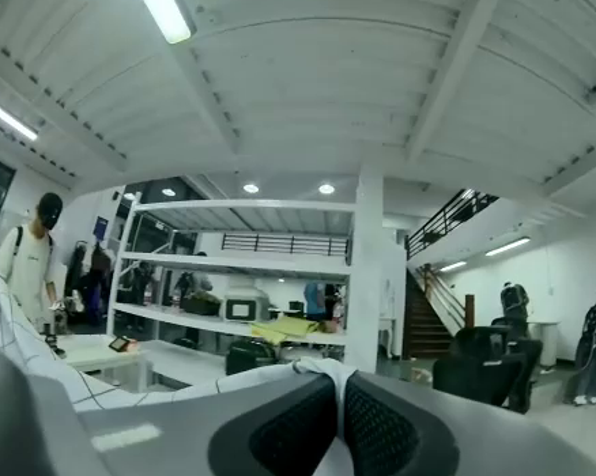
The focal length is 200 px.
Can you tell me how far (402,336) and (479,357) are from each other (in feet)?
9.417

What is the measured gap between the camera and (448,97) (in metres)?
1.084

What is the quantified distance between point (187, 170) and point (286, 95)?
4.948 feet

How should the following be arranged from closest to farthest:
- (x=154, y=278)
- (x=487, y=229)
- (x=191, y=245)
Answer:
(x=487, y=229) → (x=154, y=278) → (x=191, y=245)

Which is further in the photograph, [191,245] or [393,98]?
[191,245]

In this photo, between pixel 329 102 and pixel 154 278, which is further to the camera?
pixel 154 278

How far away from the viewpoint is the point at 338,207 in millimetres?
1323

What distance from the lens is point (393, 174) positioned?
1.912 meters

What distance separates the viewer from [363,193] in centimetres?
180.6

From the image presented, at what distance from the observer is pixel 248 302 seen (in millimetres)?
1389

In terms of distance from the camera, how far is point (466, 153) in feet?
5.476

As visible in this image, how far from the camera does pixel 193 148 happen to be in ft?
7.923

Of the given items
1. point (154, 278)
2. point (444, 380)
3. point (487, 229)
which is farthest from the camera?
point (154, 278)

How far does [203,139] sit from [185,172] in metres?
0.468

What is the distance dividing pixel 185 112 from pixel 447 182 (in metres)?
2.761

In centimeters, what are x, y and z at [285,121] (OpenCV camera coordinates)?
(-15.5, -112.9, 194.1)

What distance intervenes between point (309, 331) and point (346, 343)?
0.231m

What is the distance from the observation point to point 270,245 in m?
8.132

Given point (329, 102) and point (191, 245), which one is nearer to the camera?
point (329, 102)

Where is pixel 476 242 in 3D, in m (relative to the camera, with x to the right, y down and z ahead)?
(3.689, -0.027, 3.301)

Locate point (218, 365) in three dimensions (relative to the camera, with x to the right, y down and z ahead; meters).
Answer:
(-0.673, 0.972, 1.436)

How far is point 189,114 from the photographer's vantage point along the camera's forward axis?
1.942 m

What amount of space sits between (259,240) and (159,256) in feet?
22.496
